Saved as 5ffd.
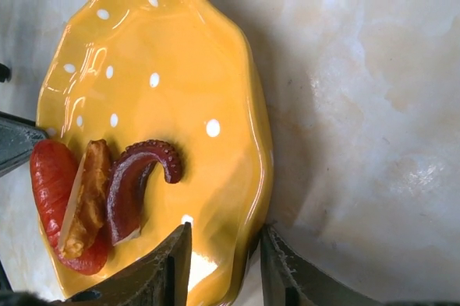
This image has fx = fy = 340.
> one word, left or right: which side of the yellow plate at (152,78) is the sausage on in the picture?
left
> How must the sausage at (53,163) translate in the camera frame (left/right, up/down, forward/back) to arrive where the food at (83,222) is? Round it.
right by 3 centimeters, then down by 3 centimeters, then back by 3 centimeters
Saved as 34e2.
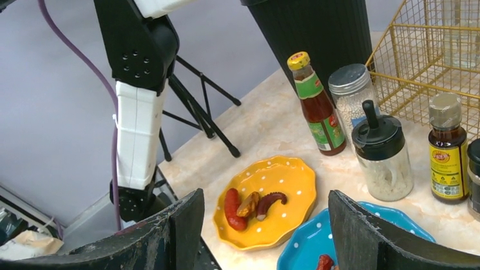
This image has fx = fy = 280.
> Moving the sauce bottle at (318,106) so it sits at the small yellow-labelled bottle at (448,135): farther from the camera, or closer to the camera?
closer
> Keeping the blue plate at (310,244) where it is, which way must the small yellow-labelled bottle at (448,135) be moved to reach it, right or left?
left
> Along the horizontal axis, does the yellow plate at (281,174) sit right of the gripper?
yes
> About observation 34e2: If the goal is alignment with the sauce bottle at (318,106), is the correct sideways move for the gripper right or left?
right
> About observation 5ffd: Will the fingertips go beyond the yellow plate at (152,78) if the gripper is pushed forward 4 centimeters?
no
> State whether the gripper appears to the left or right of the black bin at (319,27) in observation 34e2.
left
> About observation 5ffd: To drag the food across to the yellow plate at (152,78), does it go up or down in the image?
up
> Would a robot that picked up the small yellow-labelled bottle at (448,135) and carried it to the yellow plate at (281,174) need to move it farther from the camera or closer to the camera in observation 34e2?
farther
